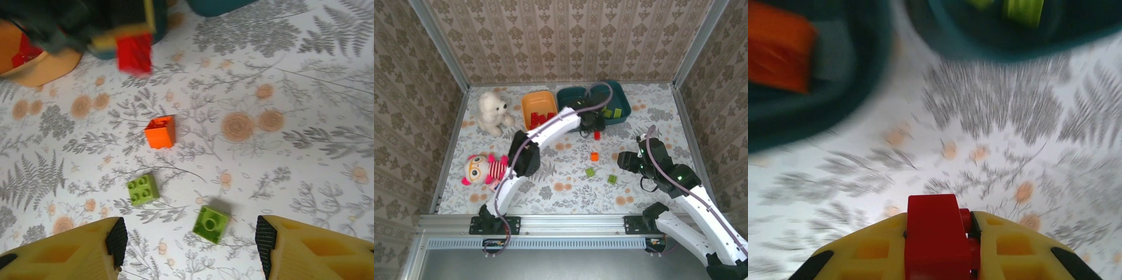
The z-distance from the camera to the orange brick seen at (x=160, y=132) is 11in.
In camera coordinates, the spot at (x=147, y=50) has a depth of 9in.
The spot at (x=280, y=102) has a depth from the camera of 11in.
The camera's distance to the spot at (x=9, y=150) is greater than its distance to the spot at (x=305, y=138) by 6in.
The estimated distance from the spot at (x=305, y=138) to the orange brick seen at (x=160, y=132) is 7in.
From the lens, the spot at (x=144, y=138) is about 13in away.
